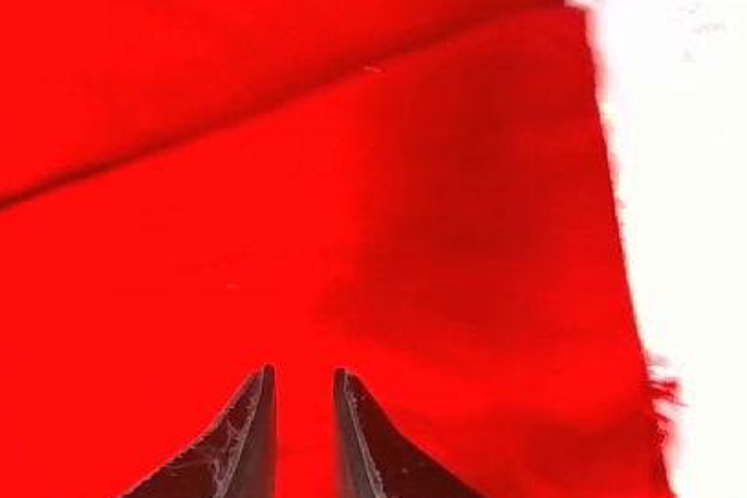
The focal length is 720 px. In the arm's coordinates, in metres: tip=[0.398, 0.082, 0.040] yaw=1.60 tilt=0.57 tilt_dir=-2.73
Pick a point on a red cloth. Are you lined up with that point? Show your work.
Red cloth: at (105, 132)
Where the gripper would land: (327, 343)
Gap right in the picture ≈ -0.052 m
Gap up in the picture ≈ 0.050 m
Picture right, in the arm's axes = (cos(yaw), sin(yaw)) = (cos(1.60), sin(1.60)) = (-0.029, 1.000)
Picture up, in the arm's axes = (-sin(yaw), cos(yaw)) = (-1.000, -0.029)
Move = gap right · picture right + gap up · picture up = -0.052 · (-0.029, 1.000) + 0.050 · (-1.000, -0.029) = (-0.048, -0.053) m
Target = tip + move = (0.398, 0.082) + (-0.048, -0.053) = (0.350, 0.029) m
Length of the move = √((-0.048)² + (-0.053)²) = 0.072 m
Lined up (within 0.02 m)? 0.072 ≥ 0.02, so no
